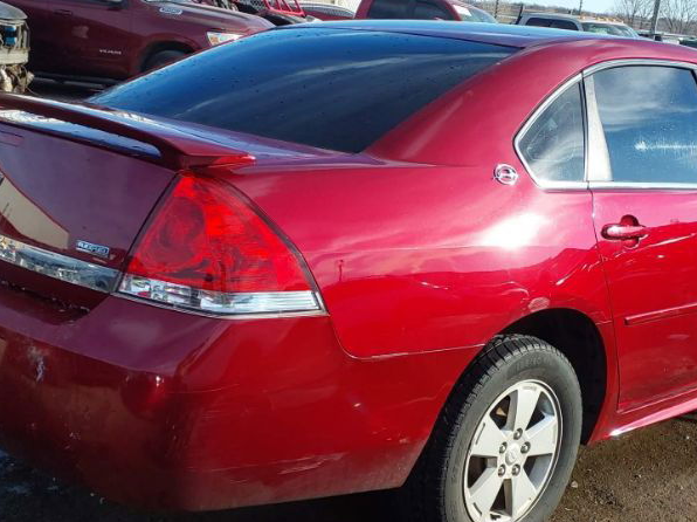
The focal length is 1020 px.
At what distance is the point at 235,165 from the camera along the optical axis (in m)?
2.51

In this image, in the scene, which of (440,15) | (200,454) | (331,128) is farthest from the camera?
(440,15)

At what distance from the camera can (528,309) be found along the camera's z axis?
2.95 metres

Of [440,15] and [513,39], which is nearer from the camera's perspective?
[513,39]

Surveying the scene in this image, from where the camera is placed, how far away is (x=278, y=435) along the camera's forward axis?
8.27 ft

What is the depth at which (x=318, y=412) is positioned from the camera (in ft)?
8.40

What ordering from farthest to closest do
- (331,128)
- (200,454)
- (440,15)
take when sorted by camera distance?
(440,15) > (331,128) > (200,454)

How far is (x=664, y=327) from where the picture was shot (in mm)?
3495

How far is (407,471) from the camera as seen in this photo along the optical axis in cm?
281

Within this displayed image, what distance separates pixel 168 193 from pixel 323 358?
1.78 feet

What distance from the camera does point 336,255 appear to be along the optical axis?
8.36ft

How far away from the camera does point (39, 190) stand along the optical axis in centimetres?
268

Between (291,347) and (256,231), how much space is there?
0.29 m

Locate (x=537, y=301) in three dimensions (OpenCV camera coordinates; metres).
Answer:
(0.56, 0.12, 2.97)

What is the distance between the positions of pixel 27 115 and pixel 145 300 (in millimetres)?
753

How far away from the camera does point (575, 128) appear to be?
328 centimetres

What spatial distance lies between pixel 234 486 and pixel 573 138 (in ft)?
5.12

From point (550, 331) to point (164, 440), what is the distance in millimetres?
1400

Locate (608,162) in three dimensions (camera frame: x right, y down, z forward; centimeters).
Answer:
(86, -33, 334)

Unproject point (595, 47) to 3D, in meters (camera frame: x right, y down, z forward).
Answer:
(0.84, -0.73, 3.48)

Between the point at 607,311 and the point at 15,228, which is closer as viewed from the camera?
the point at 15,228

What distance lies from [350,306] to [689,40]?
27303mm

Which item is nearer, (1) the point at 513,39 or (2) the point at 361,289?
(2) the point at 361,289
